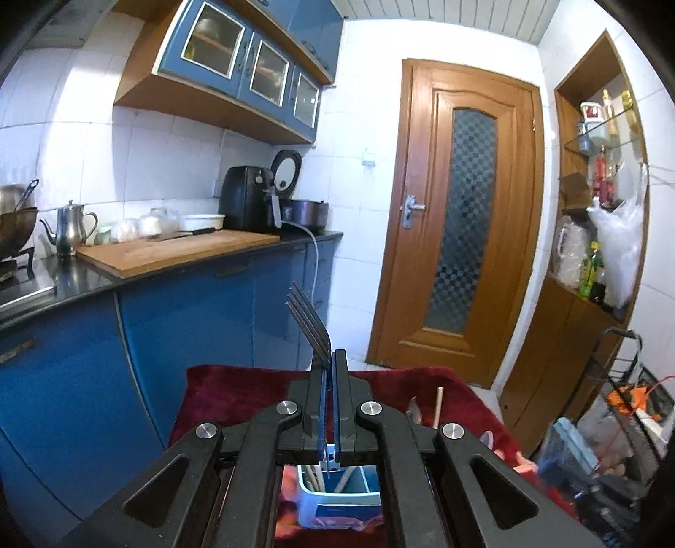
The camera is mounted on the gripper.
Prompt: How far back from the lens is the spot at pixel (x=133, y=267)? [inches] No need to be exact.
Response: 15 in or so.

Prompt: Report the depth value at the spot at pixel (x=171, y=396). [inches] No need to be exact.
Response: 22 in, roughly.

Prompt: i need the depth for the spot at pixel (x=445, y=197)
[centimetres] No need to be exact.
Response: Approximately 123 cm.

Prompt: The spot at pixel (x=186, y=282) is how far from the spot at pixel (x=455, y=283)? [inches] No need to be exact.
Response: Straight line: 51 in.

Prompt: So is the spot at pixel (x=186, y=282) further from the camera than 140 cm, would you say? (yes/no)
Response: No

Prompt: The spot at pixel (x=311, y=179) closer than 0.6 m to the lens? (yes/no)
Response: No

